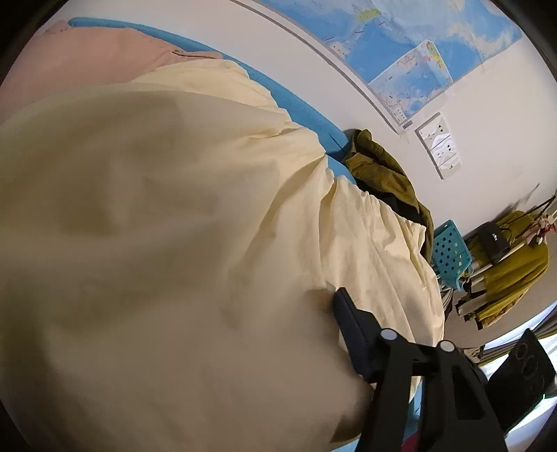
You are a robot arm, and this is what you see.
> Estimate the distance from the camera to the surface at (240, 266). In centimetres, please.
8.7
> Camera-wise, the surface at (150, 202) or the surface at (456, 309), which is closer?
surface at (150, 202)
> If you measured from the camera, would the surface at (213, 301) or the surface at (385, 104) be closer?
surface at (213, 301)
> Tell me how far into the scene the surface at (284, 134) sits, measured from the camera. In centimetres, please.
13.9
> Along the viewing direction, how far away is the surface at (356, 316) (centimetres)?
8.3
